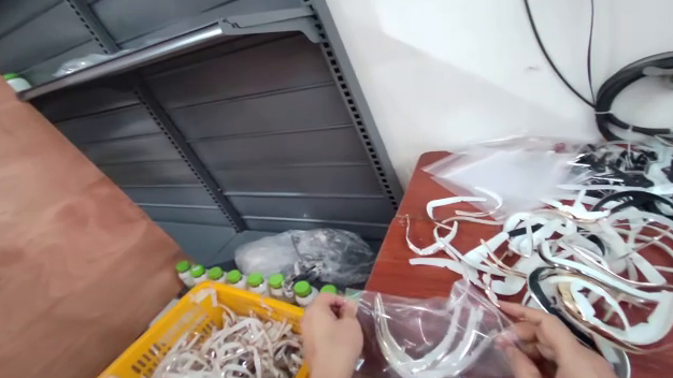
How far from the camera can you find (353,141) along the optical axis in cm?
86.4

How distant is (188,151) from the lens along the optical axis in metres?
1.215

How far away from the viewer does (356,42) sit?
0.688 m

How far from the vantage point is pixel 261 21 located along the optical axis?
50.3cm

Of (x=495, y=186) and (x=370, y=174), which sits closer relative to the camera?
(x=495, y=186)

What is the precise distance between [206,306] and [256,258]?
0.726ft

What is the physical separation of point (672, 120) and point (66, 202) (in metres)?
1.387

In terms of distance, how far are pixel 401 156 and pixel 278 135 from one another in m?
0.364

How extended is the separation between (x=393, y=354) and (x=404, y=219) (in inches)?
10.84

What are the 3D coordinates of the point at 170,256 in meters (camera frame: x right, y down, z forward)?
(-0.555, 0.291, 1.206)

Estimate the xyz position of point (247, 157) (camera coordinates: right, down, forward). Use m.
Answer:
(-0.305, -0.139, 1.147)

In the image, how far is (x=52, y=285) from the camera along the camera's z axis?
946 mm

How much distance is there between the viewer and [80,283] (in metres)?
1.005

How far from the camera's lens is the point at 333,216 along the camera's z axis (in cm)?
120.0

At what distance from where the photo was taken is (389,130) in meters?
0.858

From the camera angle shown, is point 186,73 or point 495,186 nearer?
point 495,186

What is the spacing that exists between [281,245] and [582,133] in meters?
0.963

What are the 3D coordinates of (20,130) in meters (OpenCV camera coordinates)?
(-0.776, -0.183, 0.773)

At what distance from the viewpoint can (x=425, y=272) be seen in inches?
21.64

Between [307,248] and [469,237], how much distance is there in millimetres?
697
